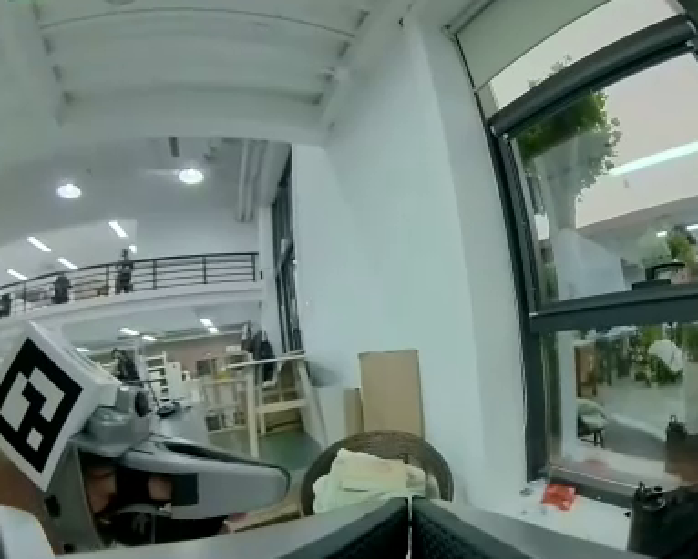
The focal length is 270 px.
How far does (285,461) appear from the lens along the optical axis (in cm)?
169.8

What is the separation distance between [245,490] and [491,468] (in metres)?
0.923

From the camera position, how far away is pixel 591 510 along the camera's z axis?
44.8cm

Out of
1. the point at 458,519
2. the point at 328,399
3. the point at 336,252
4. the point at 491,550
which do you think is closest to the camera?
the point at 491,550

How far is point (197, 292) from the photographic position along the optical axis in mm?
6575

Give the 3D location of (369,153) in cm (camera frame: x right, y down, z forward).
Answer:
(9.1, -70.7, 156.6)

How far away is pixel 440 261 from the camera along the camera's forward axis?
3.200ft

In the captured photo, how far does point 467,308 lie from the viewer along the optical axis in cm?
83.2

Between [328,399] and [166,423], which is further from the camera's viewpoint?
[166,423]

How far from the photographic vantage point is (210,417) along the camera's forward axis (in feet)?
9.270

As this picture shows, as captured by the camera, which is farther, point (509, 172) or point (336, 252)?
point (336, 252)

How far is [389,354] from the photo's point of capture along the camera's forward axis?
1316mm

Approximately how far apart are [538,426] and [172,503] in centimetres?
116.1

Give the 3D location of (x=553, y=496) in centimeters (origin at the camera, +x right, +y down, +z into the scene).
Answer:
(70.3, 73.3, 58.4)

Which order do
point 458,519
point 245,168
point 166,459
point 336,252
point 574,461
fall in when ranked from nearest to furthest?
1. point 458,519
2. point 166,459
3. point 574,461
4. point 336,252
5. point 245,168

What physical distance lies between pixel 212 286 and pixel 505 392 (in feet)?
23.306

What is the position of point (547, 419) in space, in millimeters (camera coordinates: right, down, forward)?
(791, 530, 810)

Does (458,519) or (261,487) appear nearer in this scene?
(458,519)

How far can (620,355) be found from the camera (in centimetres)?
62.2

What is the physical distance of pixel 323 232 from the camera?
234.8 centimetres

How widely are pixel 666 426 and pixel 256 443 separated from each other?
210.8 cm

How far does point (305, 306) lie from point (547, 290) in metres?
2.454

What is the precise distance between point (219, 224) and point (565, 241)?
761.2cm
